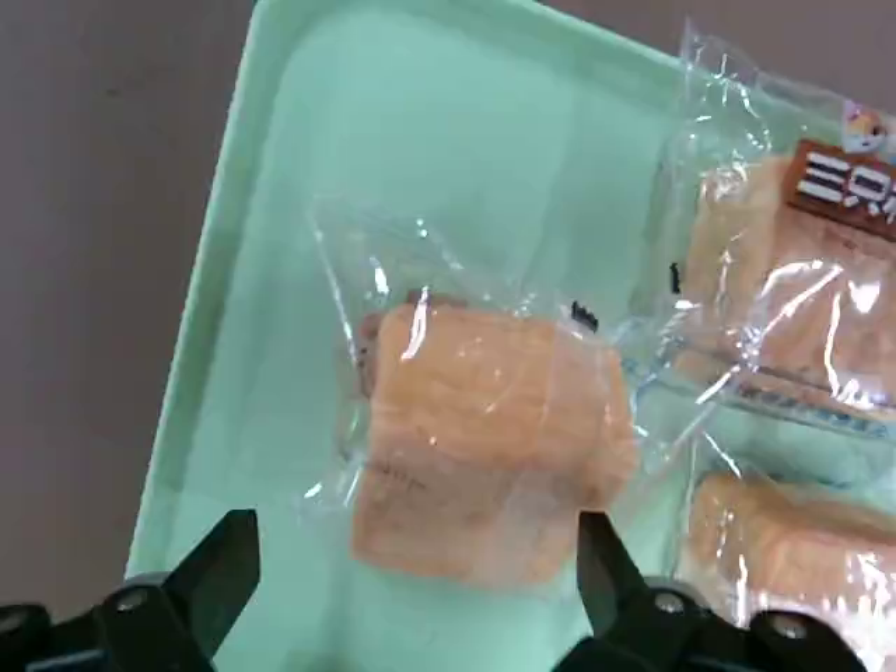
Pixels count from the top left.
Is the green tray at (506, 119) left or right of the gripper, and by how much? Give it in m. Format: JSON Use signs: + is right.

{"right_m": 0.026}

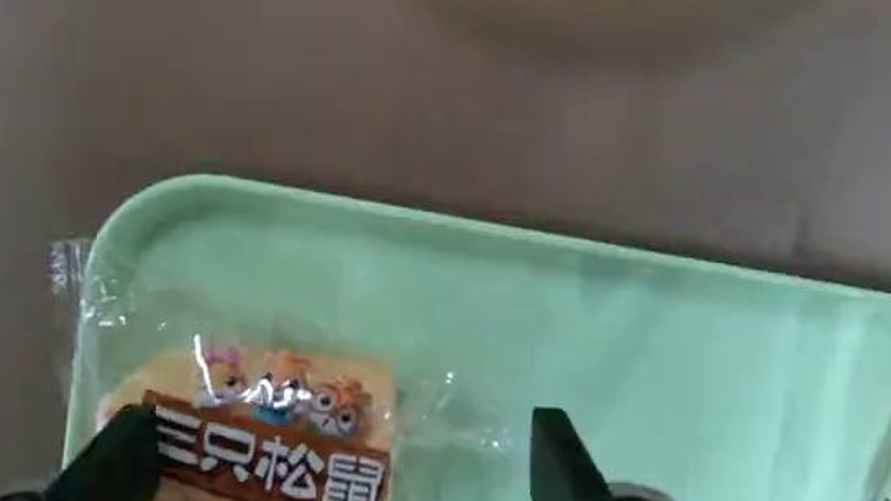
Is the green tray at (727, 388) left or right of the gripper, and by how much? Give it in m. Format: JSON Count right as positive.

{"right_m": 0.120}

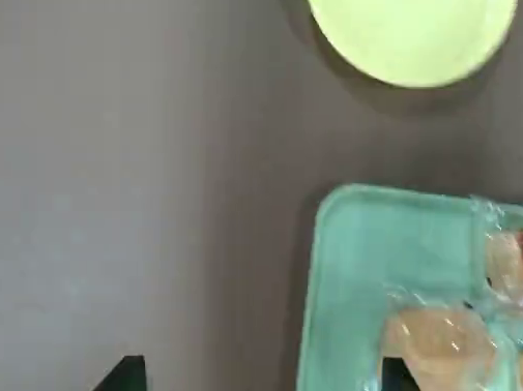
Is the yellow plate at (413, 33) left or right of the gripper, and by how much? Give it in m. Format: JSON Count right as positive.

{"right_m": 0.114}

